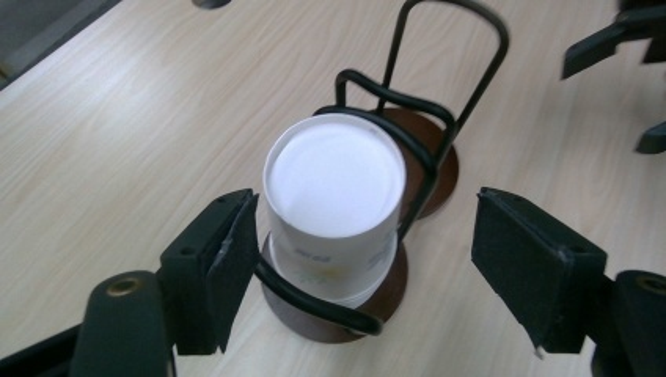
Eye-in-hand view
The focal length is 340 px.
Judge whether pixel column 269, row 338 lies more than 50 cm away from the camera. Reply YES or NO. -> NO
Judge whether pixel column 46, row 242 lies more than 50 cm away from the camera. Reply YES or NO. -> NO
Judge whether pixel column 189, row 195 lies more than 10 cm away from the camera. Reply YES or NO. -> YES
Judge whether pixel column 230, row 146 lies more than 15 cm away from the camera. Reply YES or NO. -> YES
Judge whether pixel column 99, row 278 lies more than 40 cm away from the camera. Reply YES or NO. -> NO
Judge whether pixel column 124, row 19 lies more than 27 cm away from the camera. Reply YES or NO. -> YES
